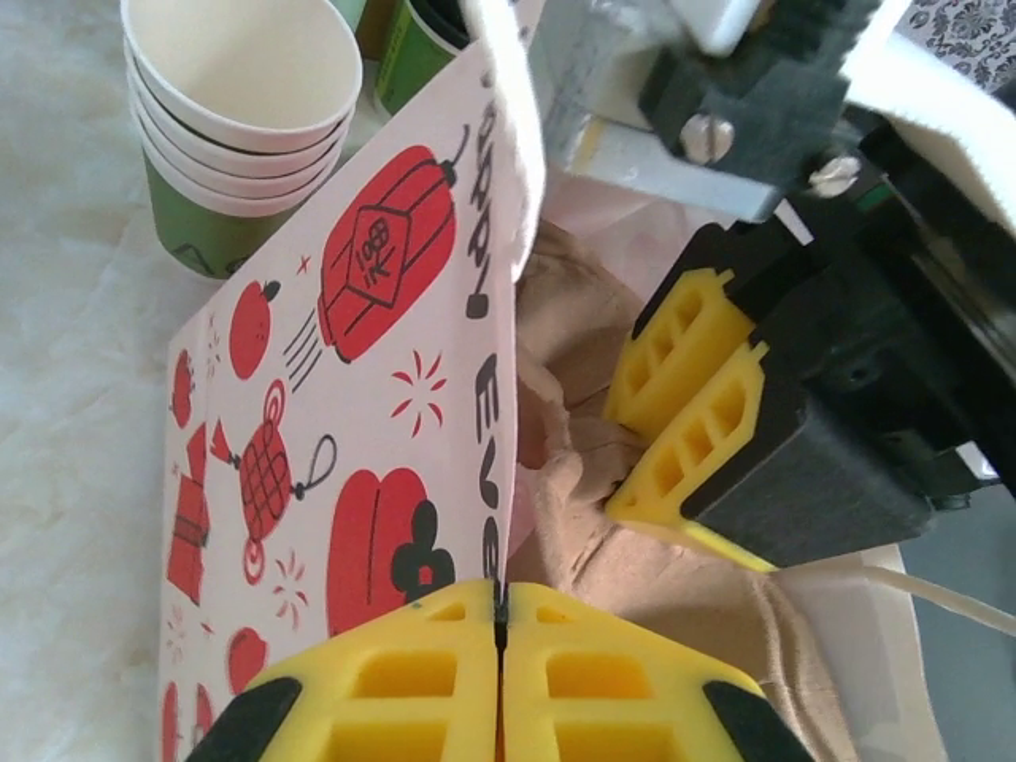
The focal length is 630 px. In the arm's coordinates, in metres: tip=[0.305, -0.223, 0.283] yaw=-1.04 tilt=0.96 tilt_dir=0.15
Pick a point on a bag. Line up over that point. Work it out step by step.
Bag: at (351, 399)
Where the gripper would land: (247, 641)
Gap right in the picture ≈ -0.016 m, after correcting for the viewing angle (in raw pixels, the point is right of the landing spot)
Gap up in the picture ≈ 0.049 m
Picture right, in the arm's axes = (cos(yaw), sin(yaw)) = (cos(-1.04), sin(-1.04)) = (0.506, -0.862)
Picture up, in the arm's axes = (-sin(yaw), cos(yaw)) = (0.862, 0.506)
Move = gap right · picture right + gap up · picture up = -0.016 · (0.506, -0.862) + 0.049 · (0.862, 0.506) = (0.034, 0.039) m
Target = tip + move = (0.305, -0.223) + (0.034, 0.039) = (0.339, -0.184) m
Distance to move = √(0.034² + 0.039²) = 0.052 m
Lined up before moving (within 0.02 m)? 0.052 ≥ 0.02, so no
